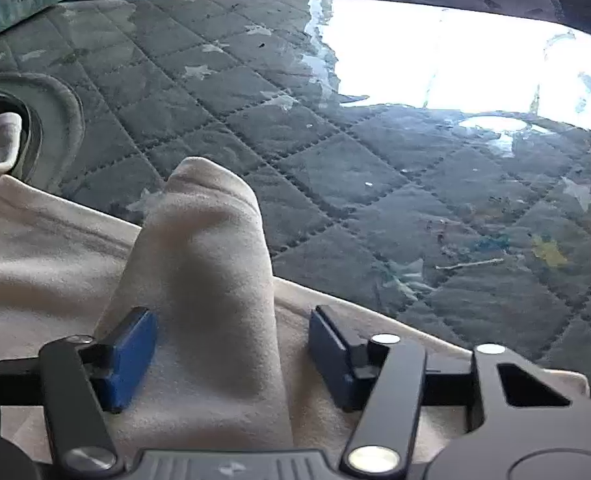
closer to viewer the point at (240, 288) vs the point at (395, 294): the point at (240, 288)
closer to viewer the point at (483, 414) vs the point at (122, 107): the point at (483, 414)
closer to viewer the point at (539, 227) vs the point at (183, 380): the point at (183, 380)
the point at (400, 285) distance from lens: 19.8 centimetres
the point at (183, 380) to the point at (395, 294) dist: 9.2 centimetres
the point at (122, 107) → the point at (400, 285) length: 21.3 centimetres
